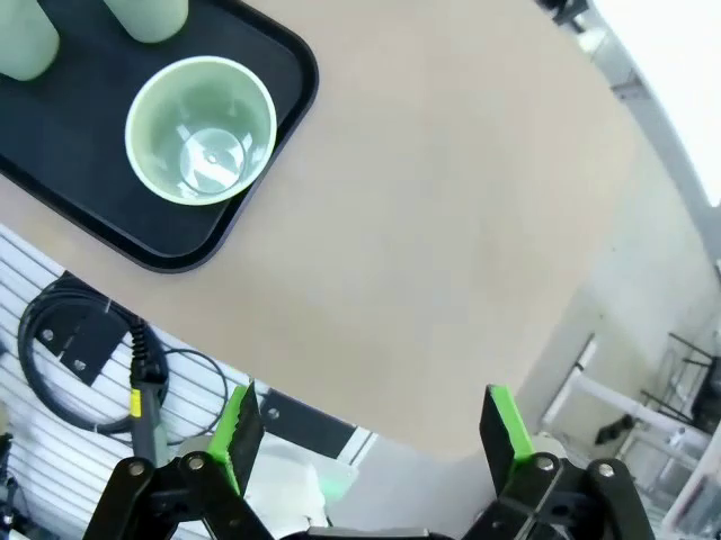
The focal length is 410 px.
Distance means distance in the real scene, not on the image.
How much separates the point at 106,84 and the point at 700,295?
322.5cm

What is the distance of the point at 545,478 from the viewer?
90 millimetres

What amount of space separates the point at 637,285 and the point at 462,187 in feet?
6.453

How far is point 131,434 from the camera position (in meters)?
0.473

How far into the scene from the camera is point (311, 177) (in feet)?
1.268

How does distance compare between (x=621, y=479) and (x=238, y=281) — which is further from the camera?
(x=238, y=281)

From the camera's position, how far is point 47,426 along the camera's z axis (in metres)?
0.459

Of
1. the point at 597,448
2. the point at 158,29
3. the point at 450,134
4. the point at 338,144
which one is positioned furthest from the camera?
the point at 597,448

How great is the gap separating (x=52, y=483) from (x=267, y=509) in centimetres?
39.7

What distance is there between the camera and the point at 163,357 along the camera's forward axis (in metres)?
0.502

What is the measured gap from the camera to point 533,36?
0.437 meters

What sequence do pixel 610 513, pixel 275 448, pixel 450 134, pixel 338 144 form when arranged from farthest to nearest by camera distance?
pixel 275 448 > pixel 450 134 > pixel 338 144 > pixel 610 513

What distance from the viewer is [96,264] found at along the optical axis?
33.2cm

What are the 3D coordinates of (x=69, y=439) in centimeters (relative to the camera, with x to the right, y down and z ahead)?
(-44.7, 24.2, 47.3)

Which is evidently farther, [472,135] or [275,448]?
[275,448]

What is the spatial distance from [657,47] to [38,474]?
1.345 metres

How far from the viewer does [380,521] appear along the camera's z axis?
5.642ft

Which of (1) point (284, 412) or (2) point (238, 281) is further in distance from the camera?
(1) point (284, 412)

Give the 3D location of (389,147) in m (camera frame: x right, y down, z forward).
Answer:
(0.028, -0.138, 0.405)

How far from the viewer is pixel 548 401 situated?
1770 millimetres

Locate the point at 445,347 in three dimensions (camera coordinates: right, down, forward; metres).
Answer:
(0.099, 0.078, 0.470)

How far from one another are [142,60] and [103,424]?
0.495m

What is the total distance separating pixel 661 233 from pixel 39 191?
2.555m
